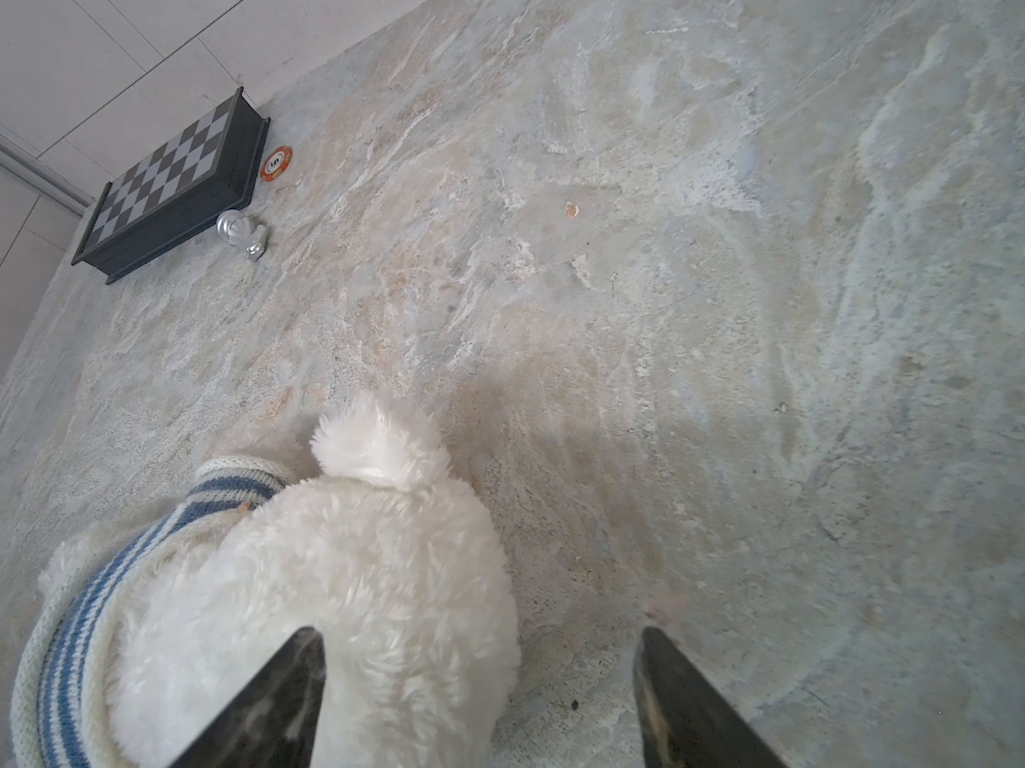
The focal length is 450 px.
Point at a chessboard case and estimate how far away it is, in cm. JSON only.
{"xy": [193, 178], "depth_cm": 44.8}
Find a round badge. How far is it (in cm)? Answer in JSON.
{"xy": [279, 158], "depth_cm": 45.4}
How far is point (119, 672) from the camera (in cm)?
16.6
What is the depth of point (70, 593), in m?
0.207
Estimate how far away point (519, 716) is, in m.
0.180
